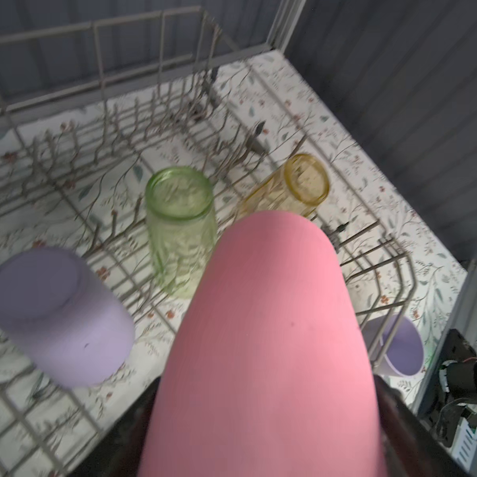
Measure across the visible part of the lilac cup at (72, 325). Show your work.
Real size ≈ 13.4 cm
Endpoints: (7, 260), (117, 369)
Size in the image = √((117 - 7)² + (369 - 260)²) = 155 px
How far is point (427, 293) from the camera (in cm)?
56.3
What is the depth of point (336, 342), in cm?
7.7
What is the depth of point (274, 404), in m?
0.061
